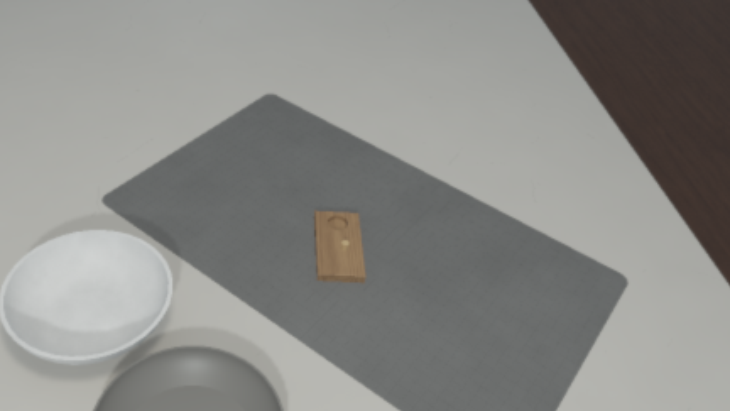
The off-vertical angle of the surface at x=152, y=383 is 50°.
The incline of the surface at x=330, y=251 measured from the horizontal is 0°.
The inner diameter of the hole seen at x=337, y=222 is 2 centimetres.
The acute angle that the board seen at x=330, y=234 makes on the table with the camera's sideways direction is 85°.
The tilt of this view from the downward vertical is 48°.
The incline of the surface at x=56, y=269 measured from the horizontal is 44°.
